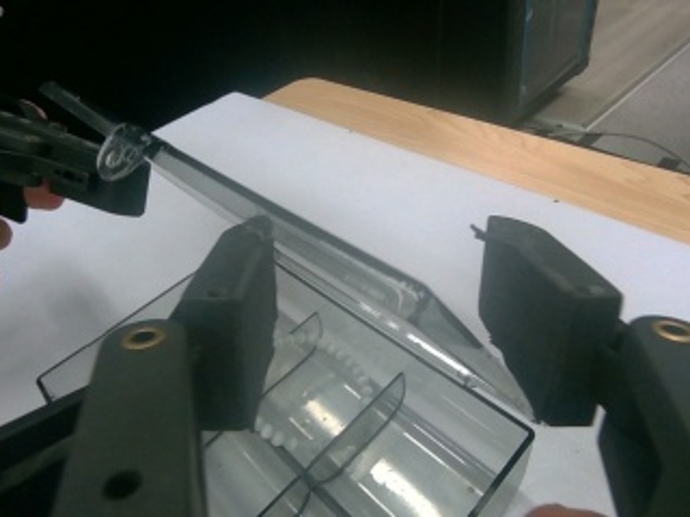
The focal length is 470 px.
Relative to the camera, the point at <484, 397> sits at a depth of 180 mm.
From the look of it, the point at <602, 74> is 1867 mm from the camera.
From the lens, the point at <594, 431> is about 201 mm away.
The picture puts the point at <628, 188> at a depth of 345 mm.
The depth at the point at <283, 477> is 209 mm.
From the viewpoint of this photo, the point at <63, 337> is 299 mm away.
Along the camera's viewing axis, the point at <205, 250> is 340 mm out.
